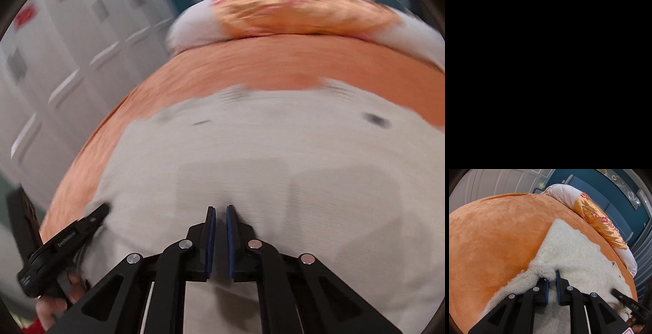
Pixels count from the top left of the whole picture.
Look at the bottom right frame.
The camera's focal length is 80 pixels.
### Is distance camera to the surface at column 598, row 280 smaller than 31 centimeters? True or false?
true

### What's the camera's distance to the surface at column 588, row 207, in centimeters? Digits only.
57

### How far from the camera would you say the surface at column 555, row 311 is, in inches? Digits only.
3

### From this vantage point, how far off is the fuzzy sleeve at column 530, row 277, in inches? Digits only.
3

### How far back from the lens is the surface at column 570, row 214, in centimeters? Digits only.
46

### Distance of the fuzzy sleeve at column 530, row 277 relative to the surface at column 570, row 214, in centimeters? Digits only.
50

